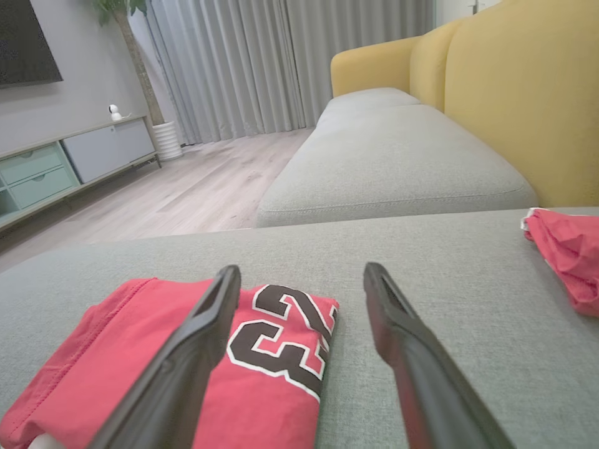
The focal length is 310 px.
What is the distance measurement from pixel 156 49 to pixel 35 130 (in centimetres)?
199.6

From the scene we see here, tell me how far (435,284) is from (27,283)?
0.552 metres

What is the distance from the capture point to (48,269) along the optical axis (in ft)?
1.546

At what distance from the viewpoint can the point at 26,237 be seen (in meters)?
1.848

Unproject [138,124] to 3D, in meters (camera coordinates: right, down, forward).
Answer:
(-1.431, -0.888, 2.775)

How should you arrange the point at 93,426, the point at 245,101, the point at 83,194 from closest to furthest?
the point at 93,426
the point at 83,194
the point at 245,101

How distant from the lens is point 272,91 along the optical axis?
3588 millimetres

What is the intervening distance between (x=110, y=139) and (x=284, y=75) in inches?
76.32

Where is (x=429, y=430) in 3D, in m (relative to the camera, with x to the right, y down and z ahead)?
(0.026, 0.040, 0.056)

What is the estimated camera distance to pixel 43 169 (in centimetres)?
192.2

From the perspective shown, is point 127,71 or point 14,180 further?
point 127,71

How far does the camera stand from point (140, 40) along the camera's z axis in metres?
3.429

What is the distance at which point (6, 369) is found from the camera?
0.882 feet

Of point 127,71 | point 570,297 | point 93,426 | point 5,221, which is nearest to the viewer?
point 93,426

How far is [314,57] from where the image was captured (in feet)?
11.013

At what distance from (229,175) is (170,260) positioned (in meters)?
1.976

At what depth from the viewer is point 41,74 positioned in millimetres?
2201

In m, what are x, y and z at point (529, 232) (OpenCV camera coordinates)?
(0.228, 0.008, 0.301)

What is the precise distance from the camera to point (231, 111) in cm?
378.1

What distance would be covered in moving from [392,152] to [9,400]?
2.436ft

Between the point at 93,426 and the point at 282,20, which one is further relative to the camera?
the point at 282,20

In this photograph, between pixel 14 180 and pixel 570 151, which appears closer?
pixel 570 151

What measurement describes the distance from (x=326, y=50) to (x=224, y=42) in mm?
1122
